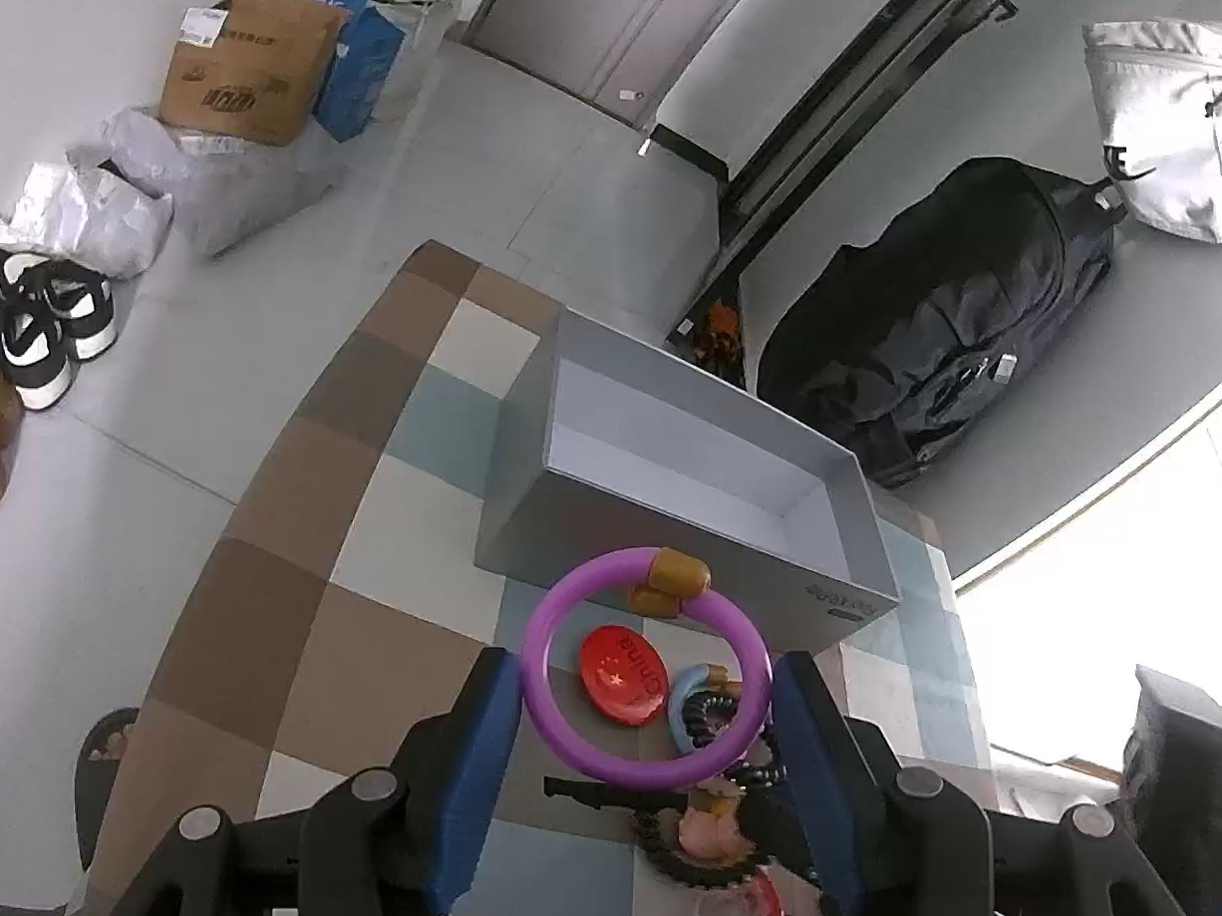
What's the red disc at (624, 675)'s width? 4.1 cm
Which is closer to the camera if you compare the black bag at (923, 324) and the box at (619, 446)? The box
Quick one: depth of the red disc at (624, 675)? 23.1 cm
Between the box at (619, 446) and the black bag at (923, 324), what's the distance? 38.0 cm
